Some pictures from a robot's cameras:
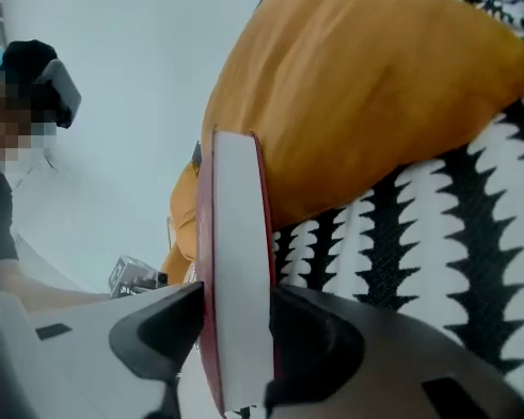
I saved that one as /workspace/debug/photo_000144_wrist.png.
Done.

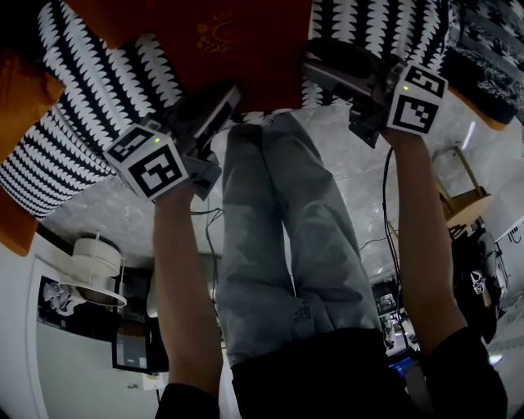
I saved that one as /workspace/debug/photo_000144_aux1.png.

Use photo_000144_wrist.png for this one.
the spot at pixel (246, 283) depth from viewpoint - 3.7 inches
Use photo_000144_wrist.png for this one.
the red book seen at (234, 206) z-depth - 4.2 inches
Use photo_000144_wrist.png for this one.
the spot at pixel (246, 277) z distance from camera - 3.8 inches
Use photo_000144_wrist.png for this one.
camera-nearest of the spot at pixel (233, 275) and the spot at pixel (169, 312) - The spot at pixel (169, 312)
